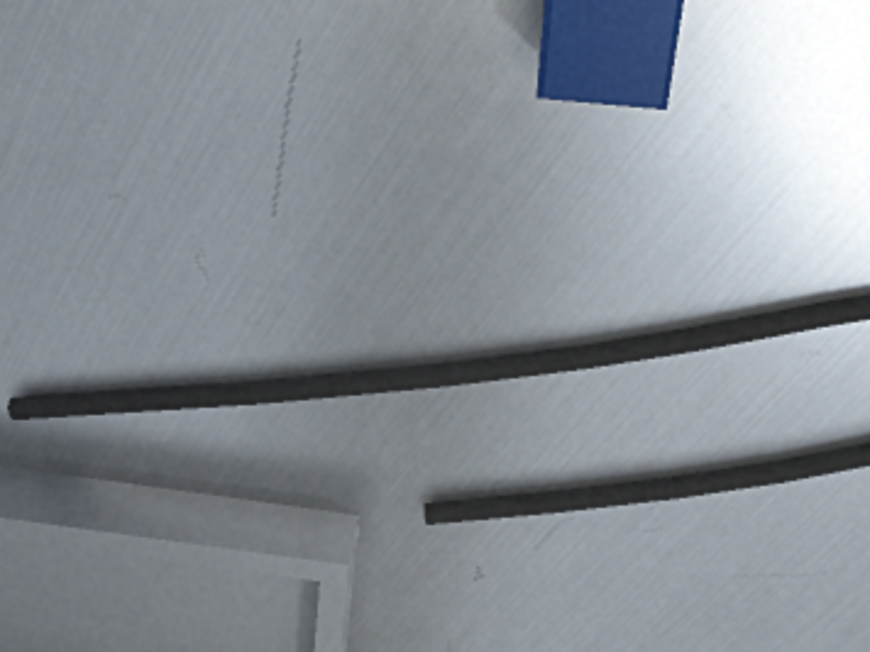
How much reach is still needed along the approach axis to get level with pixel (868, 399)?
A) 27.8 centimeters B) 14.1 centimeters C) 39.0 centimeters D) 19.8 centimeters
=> B
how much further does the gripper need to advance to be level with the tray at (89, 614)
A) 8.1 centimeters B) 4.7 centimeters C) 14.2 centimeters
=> C
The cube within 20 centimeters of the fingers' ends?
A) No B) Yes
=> B
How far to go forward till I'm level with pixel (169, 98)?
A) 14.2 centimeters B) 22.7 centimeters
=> A
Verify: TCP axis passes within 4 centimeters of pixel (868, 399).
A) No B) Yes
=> A
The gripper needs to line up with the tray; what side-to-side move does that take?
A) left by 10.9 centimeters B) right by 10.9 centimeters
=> A
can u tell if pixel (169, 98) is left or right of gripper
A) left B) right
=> A
